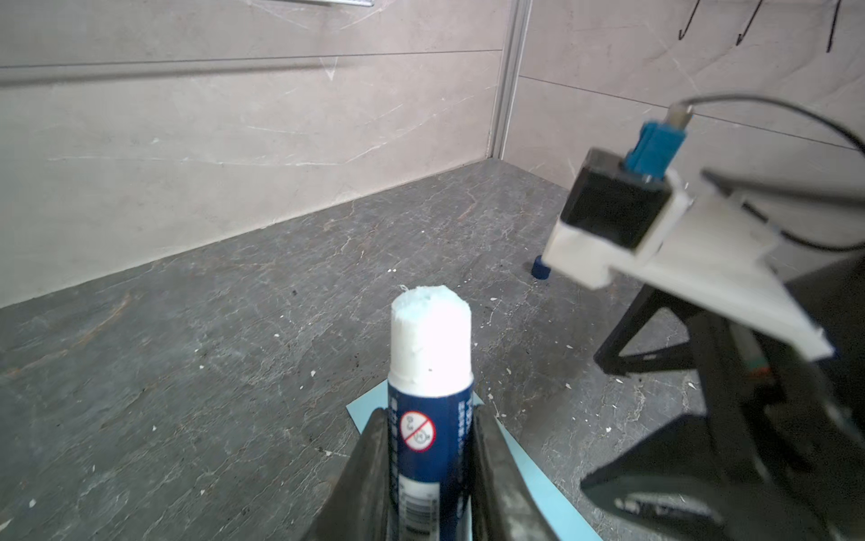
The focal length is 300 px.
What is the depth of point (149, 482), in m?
0.24
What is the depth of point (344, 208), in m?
0.57
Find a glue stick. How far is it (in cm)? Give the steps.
Location: (430, 378)
Edges: (389, 413), (471, 413)
Apparent span = 471 - 389 = 82 px
True span ≈ 2.2 cm
Distance from the camera = focal length * true span / apparent span = 300 * 2.2 / 82 = 8.0 cm
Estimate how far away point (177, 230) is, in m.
0.46
